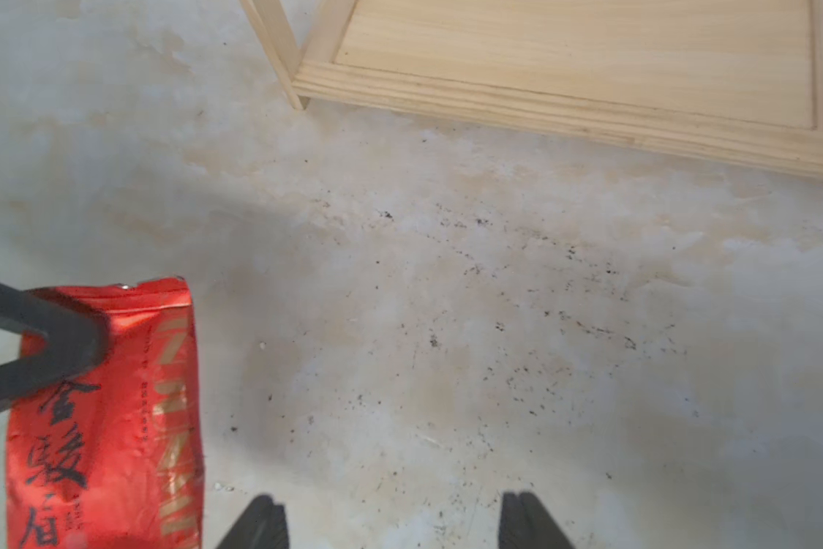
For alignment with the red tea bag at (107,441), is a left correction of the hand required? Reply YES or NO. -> YES
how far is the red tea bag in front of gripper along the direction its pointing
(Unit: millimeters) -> 42 millimetres
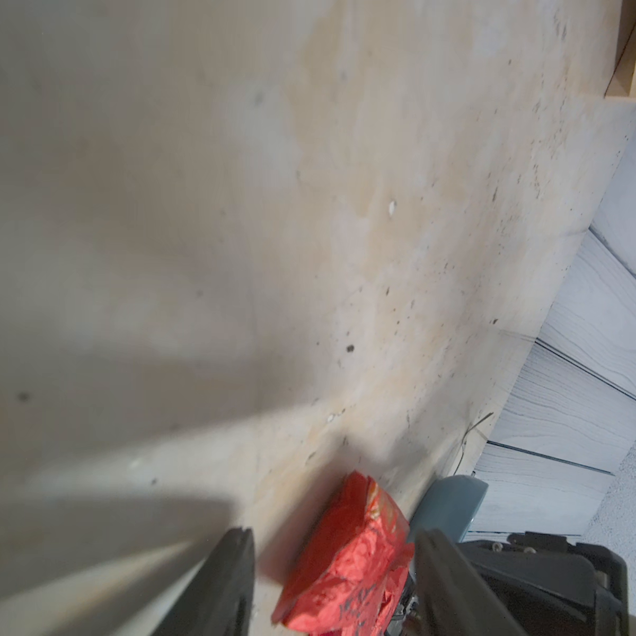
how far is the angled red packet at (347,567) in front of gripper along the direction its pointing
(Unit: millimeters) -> 12 millimetres
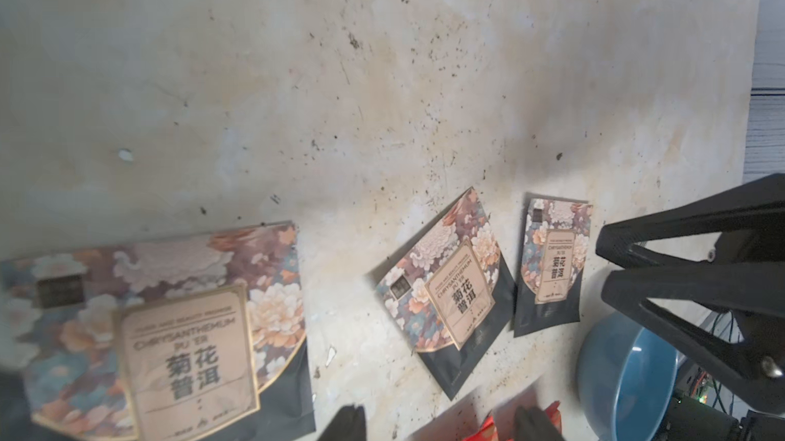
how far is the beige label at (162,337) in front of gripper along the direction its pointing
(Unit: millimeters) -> 27 millimetres
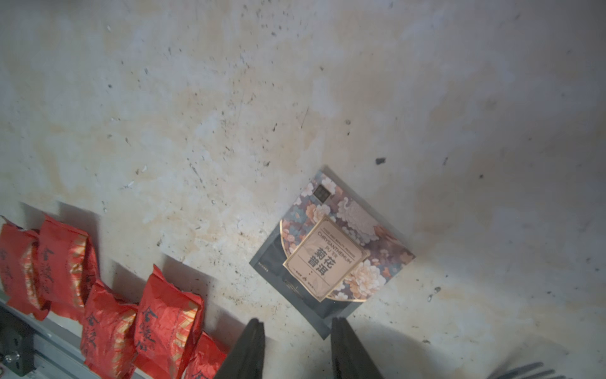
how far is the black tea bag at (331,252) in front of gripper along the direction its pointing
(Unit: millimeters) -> 56 millimetres
